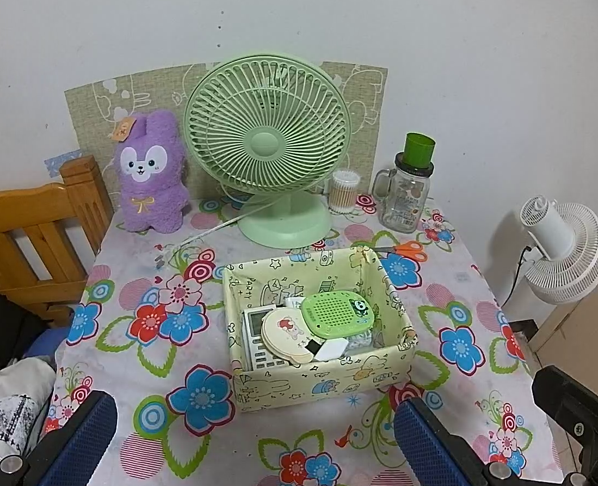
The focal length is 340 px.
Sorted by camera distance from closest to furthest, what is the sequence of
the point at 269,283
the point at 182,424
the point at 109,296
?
1. the point at 182,424
2. the point at 269,283
3. the point at 109,296

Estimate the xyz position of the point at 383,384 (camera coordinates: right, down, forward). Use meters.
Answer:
(0.107, 0.166, 0.370)

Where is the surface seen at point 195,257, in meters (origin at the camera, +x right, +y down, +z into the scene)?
(-0.177, 0.023, 0.551)

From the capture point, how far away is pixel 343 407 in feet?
1.206

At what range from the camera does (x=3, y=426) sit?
13.77 inches

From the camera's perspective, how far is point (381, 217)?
2.117 feet

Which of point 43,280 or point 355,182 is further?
point 43,280

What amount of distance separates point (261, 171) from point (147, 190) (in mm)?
235

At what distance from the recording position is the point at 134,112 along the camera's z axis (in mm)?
539

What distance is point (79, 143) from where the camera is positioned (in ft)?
1.789

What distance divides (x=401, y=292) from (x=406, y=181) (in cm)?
19.8

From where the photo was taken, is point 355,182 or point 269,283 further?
point 355,182

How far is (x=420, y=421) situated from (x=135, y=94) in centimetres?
63.6

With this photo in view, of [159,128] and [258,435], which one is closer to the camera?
[258,435]

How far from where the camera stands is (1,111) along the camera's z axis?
17.33 inches

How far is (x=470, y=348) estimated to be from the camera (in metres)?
0.444

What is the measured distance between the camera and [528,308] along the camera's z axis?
1.252 m

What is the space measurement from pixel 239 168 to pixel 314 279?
179 mm

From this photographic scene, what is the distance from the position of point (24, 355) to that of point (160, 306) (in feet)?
1.801

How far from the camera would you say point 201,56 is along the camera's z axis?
0.503 metres

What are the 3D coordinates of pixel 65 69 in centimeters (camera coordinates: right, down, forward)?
(-40.3, -34.5, 44.4)

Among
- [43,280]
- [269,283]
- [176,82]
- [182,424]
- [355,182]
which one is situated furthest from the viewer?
[43,280]

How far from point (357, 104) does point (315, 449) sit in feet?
1.928
